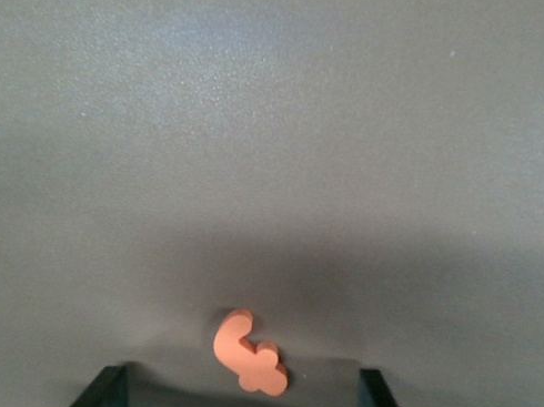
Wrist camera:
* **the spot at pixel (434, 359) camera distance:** 14.8cm
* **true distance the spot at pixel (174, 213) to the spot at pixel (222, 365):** 5.6cm
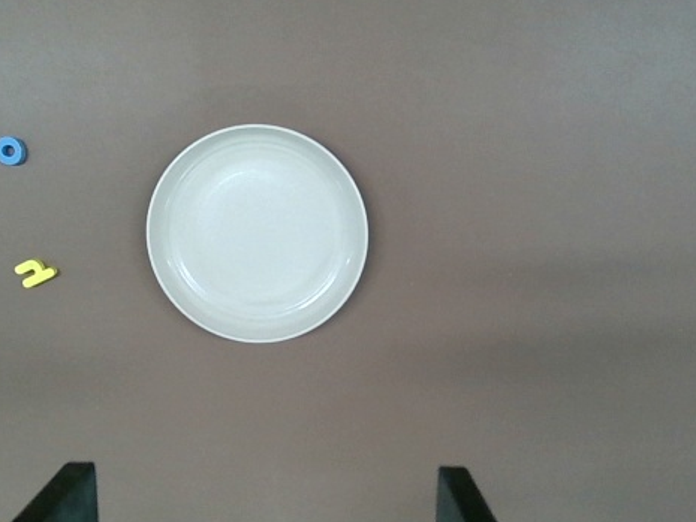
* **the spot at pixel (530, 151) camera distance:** 53.7cm
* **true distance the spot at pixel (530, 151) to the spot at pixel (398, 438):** 30.6cm
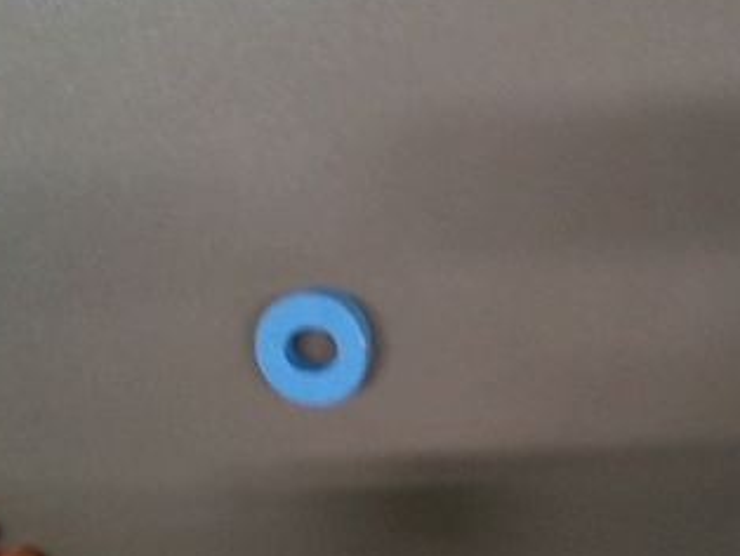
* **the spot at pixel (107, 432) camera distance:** 22.1cm
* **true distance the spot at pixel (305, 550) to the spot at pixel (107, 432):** 5.4cm
